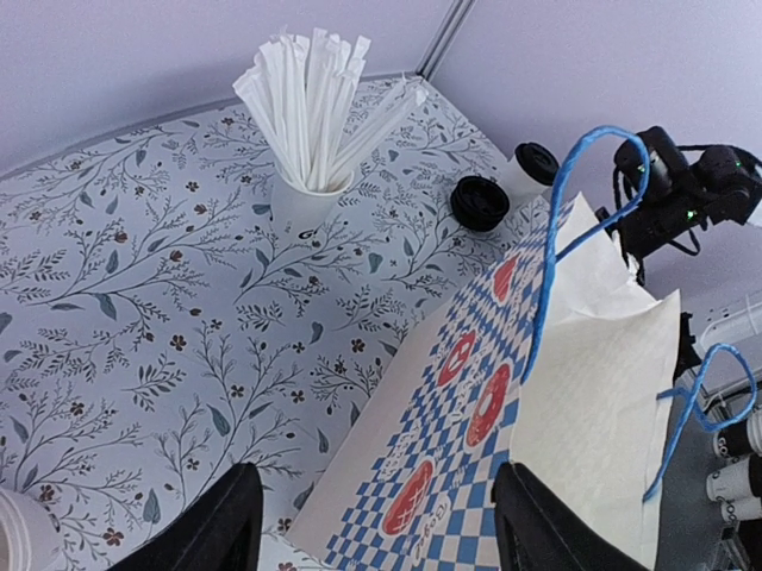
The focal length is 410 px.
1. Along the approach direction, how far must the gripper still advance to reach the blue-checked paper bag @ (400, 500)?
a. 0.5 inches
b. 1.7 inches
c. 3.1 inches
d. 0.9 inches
c. 3.1 inches
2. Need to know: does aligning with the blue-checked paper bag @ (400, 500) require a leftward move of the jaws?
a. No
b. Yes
a. No
